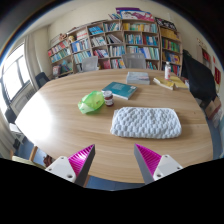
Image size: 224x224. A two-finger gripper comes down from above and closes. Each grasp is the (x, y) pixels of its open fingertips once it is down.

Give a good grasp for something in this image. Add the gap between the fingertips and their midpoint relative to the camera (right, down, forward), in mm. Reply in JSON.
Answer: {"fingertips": [[102, 97], [114, 95]], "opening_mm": 74, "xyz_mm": [-24, -93, 538]}

